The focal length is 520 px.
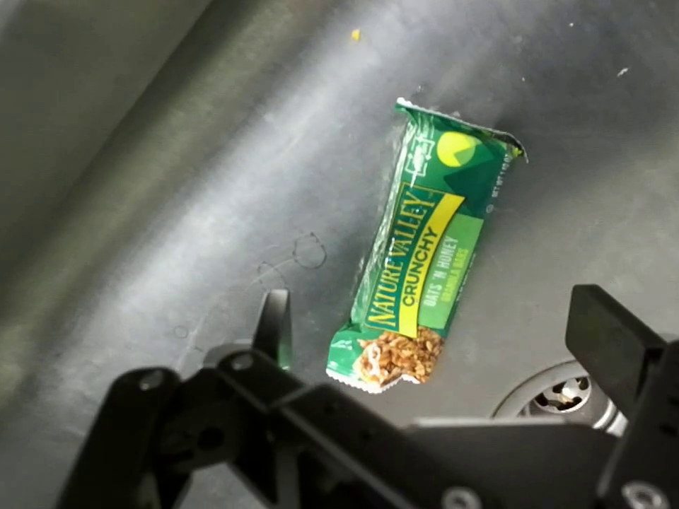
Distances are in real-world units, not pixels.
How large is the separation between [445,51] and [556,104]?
49mm

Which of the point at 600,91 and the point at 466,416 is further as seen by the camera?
the point at 466,416

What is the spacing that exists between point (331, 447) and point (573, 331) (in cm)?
10.6

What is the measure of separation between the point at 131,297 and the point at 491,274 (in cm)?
16.7

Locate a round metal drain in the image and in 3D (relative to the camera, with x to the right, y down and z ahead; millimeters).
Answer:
(559, 398), at (109, 71, 259)

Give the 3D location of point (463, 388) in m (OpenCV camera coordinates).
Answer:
(0.061, 0.066, 0.257)

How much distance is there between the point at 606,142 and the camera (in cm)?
21.2

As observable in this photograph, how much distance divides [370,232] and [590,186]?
93 mm

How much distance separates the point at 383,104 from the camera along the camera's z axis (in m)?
0.21

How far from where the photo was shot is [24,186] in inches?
6.72

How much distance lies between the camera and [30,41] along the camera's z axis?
0.12 metres

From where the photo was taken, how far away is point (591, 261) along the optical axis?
231mm

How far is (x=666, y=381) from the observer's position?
0.336 ft

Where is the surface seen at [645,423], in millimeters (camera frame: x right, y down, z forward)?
(52, 29, 89)

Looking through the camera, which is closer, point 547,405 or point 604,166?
point 604,166

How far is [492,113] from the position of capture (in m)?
0.21

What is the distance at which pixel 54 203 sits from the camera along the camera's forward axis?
201 mm

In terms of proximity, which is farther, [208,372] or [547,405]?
[547,405]
